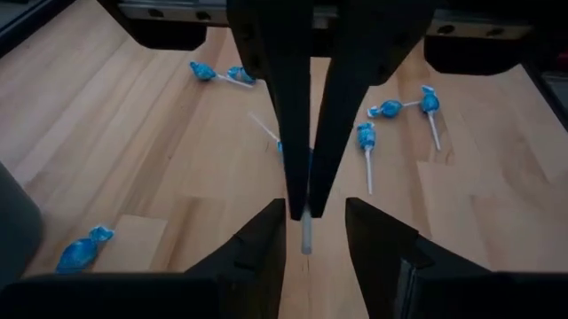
Depth to point (338, 110), please. Use cm. Leave out the unit. -> 10.0
Taking point (512, 198) as the reference, how far behind it is point (425, 125) in depth (cm)? Leave out the unit. -> 5.5
What's the length of the vector from point (435, 102) to point (470, 29) (cm)? Leave out the unit. -> 25.4
Range to point (480, 83) (cm)? Leave out the unit. -> 39.6
How much further away from here is point (435, 102) than point (416, 171) (cm)? Leave out the unit. -> 4.7
How far is point (480, 83) to point (338, 110) (cm)? Leave out the unit. -> 40.0
What's the length of the vector from point (425, 125) to point (512, 198) (cm)? Leave out the unit. -> 11.4
